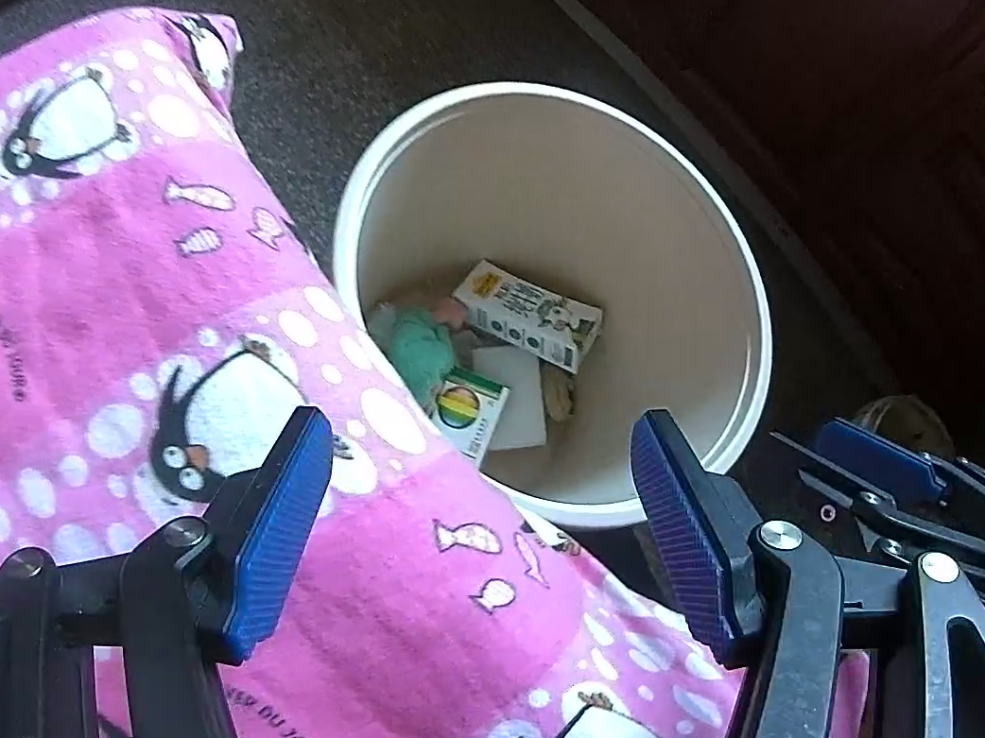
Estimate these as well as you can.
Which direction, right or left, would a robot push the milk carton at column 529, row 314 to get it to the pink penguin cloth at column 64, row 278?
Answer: left
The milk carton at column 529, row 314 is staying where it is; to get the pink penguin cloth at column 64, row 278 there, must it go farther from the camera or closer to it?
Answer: farther
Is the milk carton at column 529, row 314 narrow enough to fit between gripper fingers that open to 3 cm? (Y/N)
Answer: N
